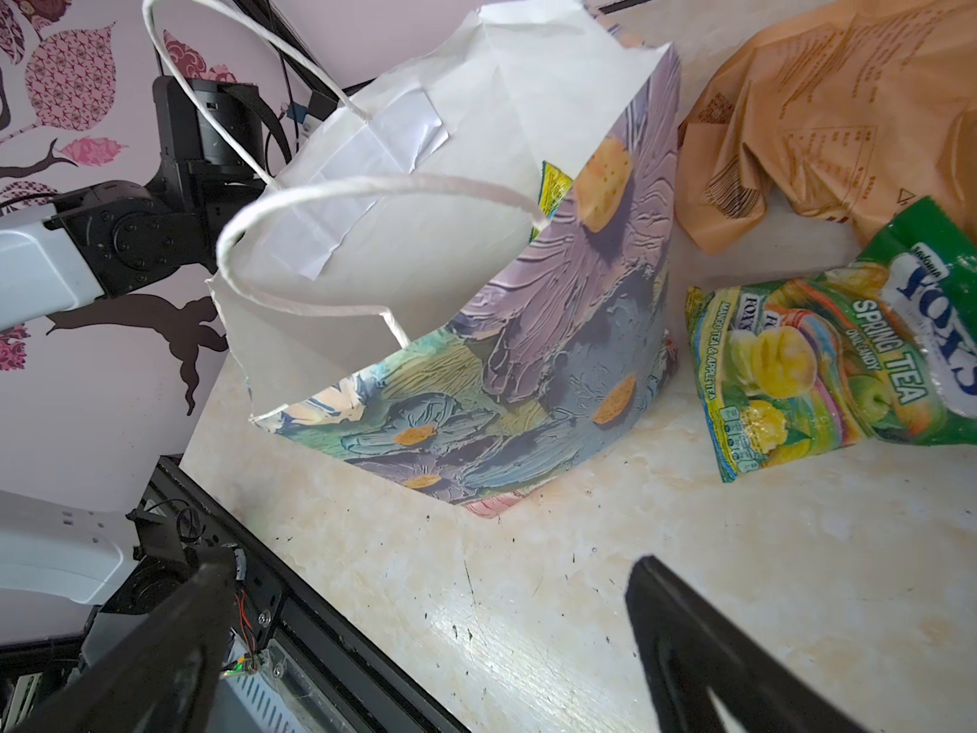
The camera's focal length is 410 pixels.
Operator: Treated as a south-up map, would the green-yellow snack pouch at x=887, y=347 lie to the south of the tan pouch at x=855, y=108?
Robot: No
Operator: Which way must the camera pan, right or left, for the tan pouch at x=855, y=108 to leave the frame without ever passing the middle?
Robot: Left
Operator: If the green-yellow snack pouch at x=887, y=347 is the target, is a rightward correction in the camera view the wrong move?
Robot: No
Operator: Were the tan pouch at x=855, y=108 moved across to the gripper's other side, would it appear right of the gripper in the image?
Robot: No
Operator: Suppose a robot must pull the green-yellow snack pouch at x=887, y=347, not push it, so it ends up further off-centre in the image. Which side of the green-yellow snack pouch at x=887, y=347 should the gripper hold, right or left?
Robot: Right
